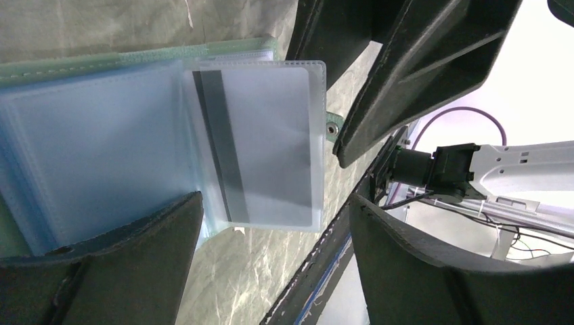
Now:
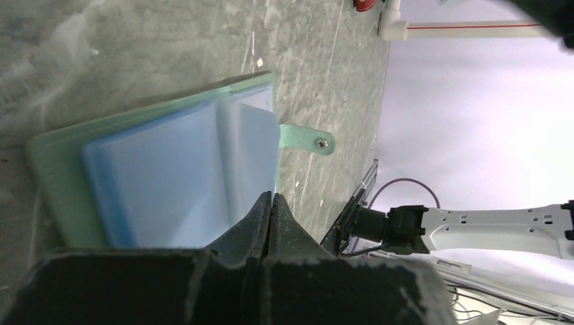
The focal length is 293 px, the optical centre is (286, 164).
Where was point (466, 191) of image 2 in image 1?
[540, 117]
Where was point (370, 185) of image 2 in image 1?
[415, 121]
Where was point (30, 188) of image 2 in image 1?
out of view
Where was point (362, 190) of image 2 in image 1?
[403, 127]
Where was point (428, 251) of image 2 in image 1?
[483, 197]
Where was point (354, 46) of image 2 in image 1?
out of view
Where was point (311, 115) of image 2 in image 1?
hidden
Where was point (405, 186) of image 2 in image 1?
[460, 116]
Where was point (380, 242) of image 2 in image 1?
[424, 189]
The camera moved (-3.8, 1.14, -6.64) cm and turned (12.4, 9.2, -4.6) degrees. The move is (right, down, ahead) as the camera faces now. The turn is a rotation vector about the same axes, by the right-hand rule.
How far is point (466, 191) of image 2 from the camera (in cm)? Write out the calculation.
In image 1: (540, 117)
Lens distortion: small
Without the rotation = (540, 117) rotated by (-12.4, -9.2, 4.6) degrees = (467, 199)
Disparity in y = 199 - 191 = 8 px, too small to triangulate
Depth by eye: about 75.0 cm
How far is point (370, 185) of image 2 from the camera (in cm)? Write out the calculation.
In image 1: (415, 121)
Lens distortion: small
Without the rotation = (415, 121) rotated by (-12.4, -9.2, 4.6) degrees = (362, 193)
Disparity in x = 362 - 370 = -8 px, too small to triangulate
Depth by eye: about 79.4 cm
